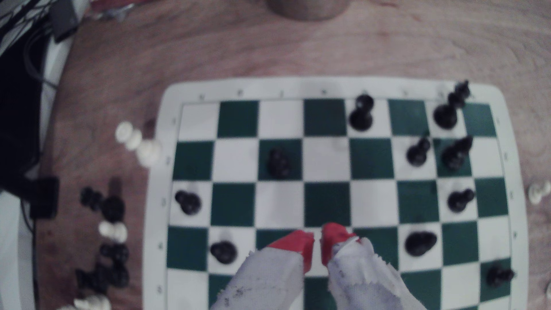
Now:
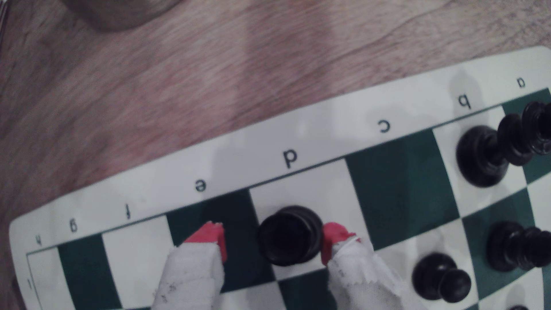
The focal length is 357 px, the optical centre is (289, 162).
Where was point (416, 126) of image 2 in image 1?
[418, 97]
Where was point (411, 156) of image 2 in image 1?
[413, 107]
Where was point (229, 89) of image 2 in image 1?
[344, 61]
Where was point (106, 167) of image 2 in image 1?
[273, 73]
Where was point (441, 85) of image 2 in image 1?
[432, 86]
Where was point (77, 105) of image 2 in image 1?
[258, 42]
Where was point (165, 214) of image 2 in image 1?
[302, 99]
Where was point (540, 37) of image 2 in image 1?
[494, 82]
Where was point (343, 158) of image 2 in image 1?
[385, 99]
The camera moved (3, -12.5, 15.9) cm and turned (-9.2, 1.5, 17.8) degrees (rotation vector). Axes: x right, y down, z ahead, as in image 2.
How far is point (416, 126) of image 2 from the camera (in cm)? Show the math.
In image 1: (418, 97)
Lens distortion: too large to triangulate
Estimated depth ≈ 13.1 cm
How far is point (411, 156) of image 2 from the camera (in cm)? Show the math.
In image 1: (413, 107)
Lens distortion: too large to triangulate
Estimated depth ≈ 12.9 cm
